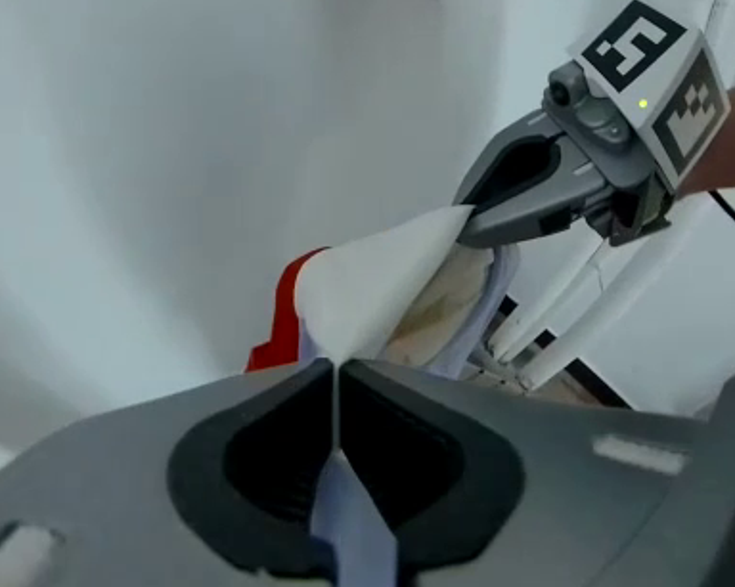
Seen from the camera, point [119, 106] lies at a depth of 14.7 cm.
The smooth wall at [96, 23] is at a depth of 9.1 cm.
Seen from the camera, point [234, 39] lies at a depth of 16.5 cm.
